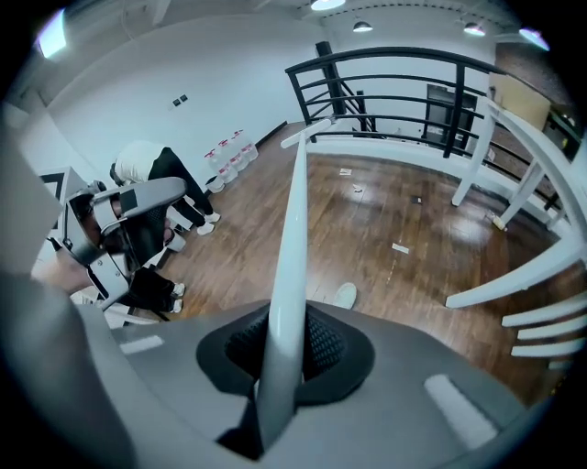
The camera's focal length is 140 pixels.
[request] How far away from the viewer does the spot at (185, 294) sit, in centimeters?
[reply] About 110.4 centimeters.
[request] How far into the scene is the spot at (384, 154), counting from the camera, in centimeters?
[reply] About 111.4 centimeters.
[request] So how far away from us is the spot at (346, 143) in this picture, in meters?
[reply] About 1.320 meters.
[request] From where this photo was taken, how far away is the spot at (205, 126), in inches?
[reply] About 61.2 inches.
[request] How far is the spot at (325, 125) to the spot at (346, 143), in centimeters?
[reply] About 115.1 centimeters.
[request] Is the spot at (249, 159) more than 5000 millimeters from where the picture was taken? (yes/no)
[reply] No.
